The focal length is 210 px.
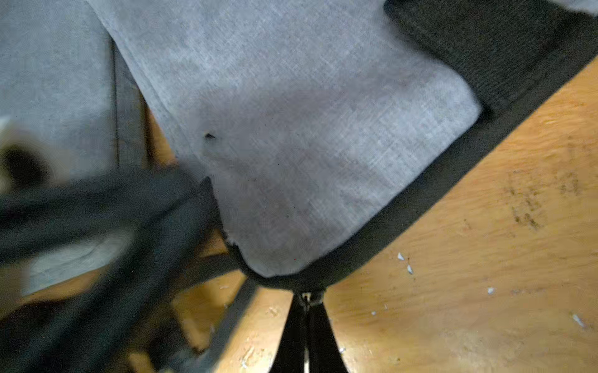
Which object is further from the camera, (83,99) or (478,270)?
(83,99)

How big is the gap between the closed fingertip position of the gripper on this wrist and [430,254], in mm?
78

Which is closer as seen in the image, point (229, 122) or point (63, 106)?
point (229, 122)

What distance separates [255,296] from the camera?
0.446 feet

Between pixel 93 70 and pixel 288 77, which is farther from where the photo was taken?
pixel 93 70

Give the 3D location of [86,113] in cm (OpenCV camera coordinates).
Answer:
(-15.0, -4.8, 14.8)

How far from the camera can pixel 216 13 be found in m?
0.134

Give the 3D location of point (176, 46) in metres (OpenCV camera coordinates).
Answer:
(-0.081, -0.087, 0.140)

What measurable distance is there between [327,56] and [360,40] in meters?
0.018

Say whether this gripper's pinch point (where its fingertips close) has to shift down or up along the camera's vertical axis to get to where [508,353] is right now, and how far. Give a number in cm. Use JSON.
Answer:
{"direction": "down", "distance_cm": 2.6}

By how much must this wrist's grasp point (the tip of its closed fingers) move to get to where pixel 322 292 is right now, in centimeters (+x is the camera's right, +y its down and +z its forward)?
(1.0, -0.6, -0.2)

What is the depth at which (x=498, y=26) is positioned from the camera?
9.5 cm

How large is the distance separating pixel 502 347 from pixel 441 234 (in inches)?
2.16

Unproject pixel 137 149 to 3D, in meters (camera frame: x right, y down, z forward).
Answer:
(-0.117, -0.025, 0.153)

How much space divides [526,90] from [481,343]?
0.115m

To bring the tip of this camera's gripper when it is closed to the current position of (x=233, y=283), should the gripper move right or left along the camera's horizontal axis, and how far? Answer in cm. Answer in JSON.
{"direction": "left", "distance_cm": 4.4}

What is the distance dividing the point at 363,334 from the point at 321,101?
0.120 metres

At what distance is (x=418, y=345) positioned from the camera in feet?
0.363

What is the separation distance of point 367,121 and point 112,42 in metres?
0.203

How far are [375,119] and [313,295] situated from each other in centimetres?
7.7

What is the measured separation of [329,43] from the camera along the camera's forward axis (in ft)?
0.369

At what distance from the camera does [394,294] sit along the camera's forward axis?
11.7cm

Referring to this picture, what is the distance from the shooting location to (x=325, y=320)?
0.075 meters

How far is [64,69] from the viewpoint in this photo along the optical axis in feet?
0.519

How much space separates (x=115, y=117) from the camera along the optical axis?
0.487 ft
